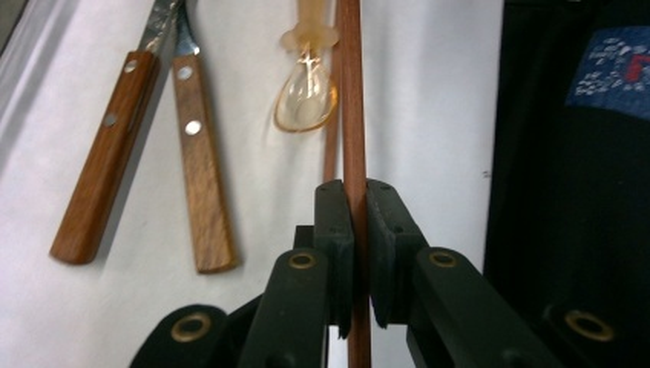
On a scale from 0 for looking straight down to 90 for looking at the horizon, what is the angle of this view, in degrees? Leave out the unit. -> 15
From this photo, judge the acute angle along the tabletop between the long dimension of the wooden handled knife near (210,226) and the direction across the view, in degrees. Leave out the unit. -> 76
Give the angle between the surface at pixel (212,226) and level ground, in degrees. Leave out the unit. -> 5
